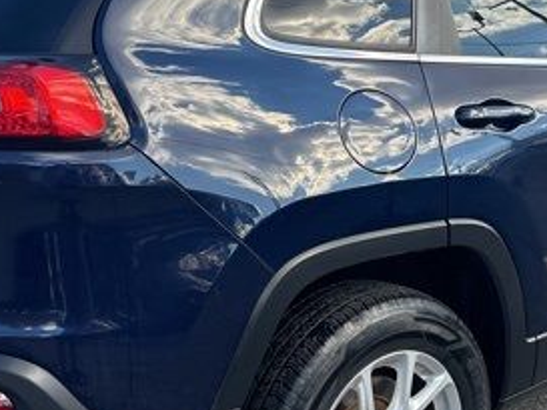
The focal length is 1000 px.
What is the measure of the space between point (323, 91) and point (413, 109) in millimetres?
279

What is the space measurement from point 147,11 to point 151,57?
4.2 inches

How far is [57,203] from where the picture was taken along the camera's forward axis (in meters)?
1.99

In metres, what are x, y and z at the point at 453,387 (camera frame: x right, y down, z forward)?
(0.48, 0.48, 2.63)

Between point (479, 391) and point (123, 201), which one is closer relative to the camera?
point (123, 201)

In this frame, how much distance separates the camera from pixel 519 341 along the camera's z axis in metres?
2.80

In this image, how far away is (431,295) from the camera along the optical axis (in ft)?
9.14

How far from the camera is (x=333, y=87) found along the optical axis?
2.33 meters

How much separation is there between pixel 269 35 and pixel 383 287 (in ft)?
2.27

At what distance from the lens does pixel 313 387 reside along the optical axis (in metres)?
2.28

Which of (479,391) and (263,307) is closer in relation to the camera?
(263,307)

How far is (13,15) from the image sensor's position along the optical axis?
213cm

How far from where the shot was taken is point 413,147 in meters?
2.43

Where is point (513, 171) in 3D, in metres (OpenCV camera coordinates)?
(0.65, -0.09, 2.65)

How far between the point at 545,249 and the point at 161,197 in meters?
1.25

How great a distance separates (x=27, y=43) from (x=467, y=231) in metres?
1.18

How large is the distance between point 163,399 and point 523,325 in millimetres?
1160

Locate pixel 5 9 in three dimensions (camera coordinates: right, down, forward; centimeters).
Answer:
(-56, -41, 215)

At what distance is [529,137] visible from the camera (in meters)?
2.69

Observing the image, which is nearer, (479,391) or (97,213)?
(97,213)

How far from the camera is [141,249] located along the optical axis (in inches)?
80.4
